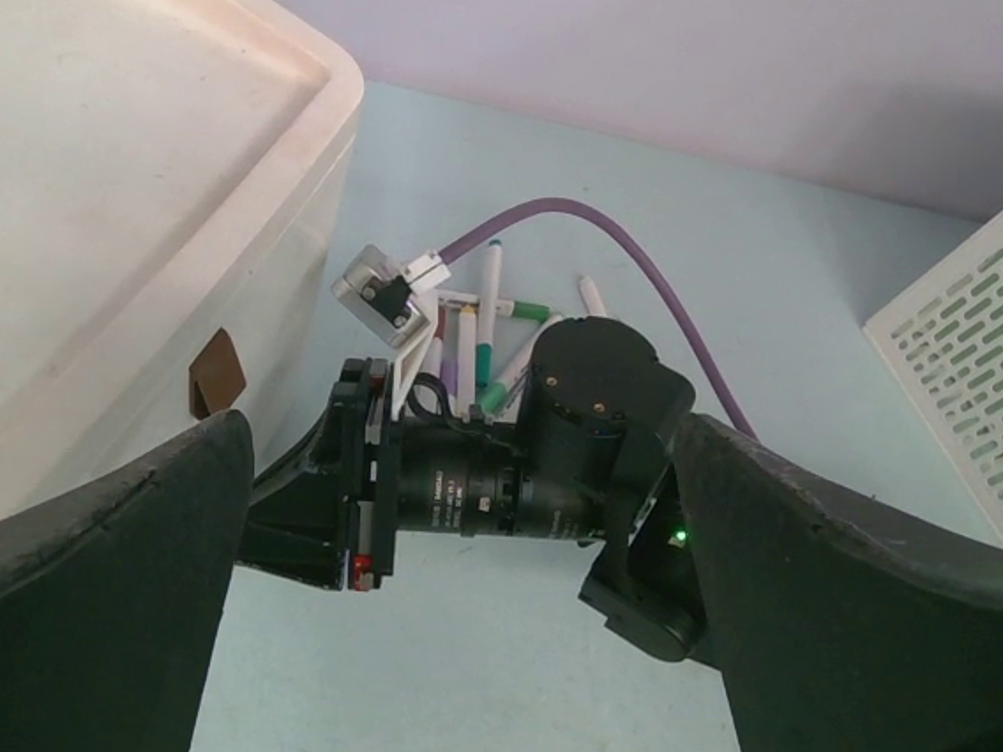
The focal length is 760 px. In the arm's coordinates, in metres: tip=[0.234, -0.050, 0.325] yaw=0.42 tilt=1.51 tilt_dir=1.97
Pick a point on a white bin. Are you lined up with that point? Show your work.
White bin: pixel (34, 120)
Going straight down, the gripper lands at: (296, 715)
Error right in the picture ≈ -0.132 m
Error up in the picture ≈ 0.144 m
Picture right, in the arm's axes = (cos(yaw), sin(yaw)) = (cos(0.42), sin(0.42)) = (0.913, 0.408)
Picture up, in the arm's axes = (-sin(yaw), cos(yaw)) = (-0.408, 0.913)
Move = error right × picture right + error up × picture up = -0.132 × (0.913, 0.408) + 0.144 × (-0.408, 0.913) = (-0.179, 0.078) m
New position = tip + move = (0.234, -0.050) + (-0.179, 0.078) = (0.055, 0.028) m
Distance to move = √((-0.179)² + 0.078²) = 0.195 m
Lined up (within 0.02 m)? 0.195 ≥ 0.02, so no
